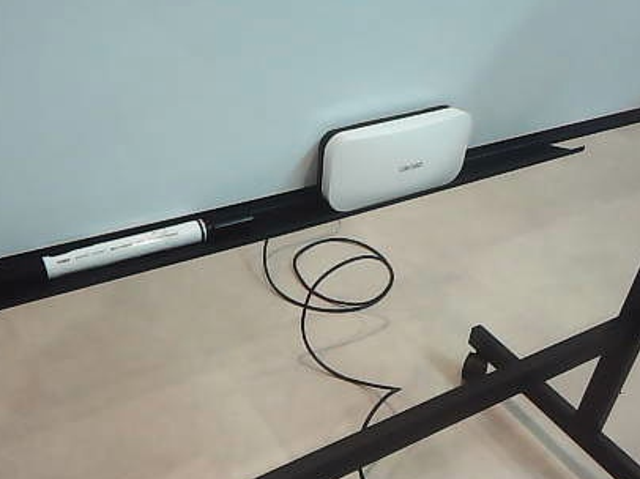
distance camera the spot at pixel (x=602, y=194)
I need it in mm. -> 1989 mm
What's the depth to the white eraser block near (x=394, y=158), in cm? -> 53.8 cm
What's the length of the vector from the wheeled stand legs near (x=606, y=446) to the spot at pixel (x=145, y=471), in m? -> 0.722 m
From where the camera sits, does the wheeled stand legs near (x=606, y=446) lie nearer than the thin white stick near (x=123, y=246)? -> No
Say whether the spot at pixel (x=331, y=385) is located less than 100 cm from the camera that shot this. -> No
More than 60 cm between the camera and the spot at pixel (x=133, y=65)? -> No
